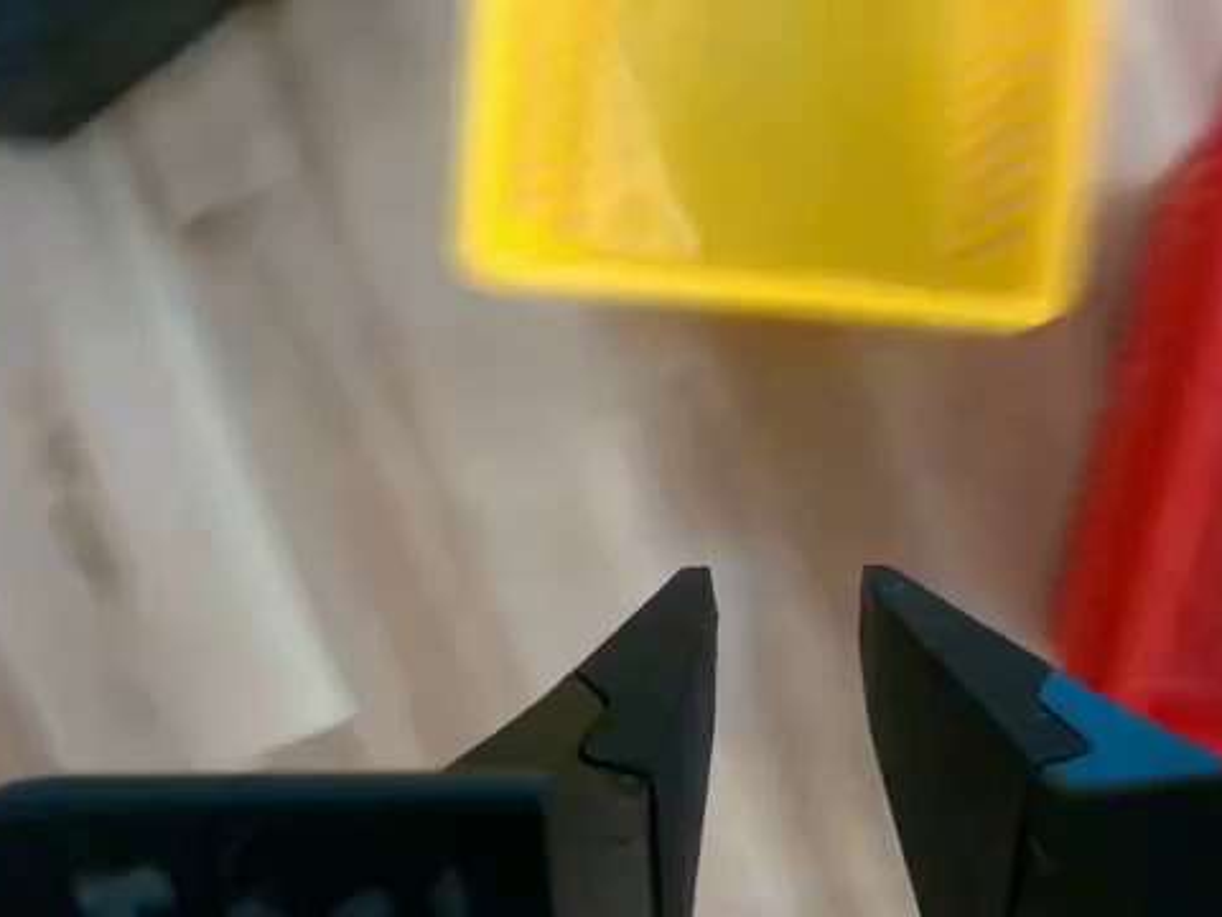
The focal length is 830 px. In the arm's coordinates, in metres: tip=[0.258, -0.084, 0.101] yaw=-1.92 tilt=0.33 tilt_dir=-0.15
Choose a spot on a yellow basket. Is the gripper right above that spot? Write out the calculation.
Yellow basket: pixel (777, 156)
Going straight down, the gripper lands at: (783, 518)
Offset right in the image ~ -0.002 m
Offset up in the image ~ 0.094 m
Image right, in the arm's axes = (cos(yaw), sin(yaw)) = (cos(-1.92), sin(-1.92)) = (-0.342, -0.940)
Image up, in the arm's axes = (-sin(yaw), cos(yaw)) = (0.940, -0.342)
Move = offset right * image right + offset up * image up = -0.002 * (-0.342, -0.940) + 0.094 * (0.940, -0.342) = (0.089, -0.030) m
Goal = tip + move = (0.258, -0.084) + (0.089, -0.030) = (0.347, -0.114) m
Length of the move = sqrt(0.089**2 + (-0.030)**2) = 0.094 m
Lined up (within 0.02 m)? 0.094 >= 0.02, so no
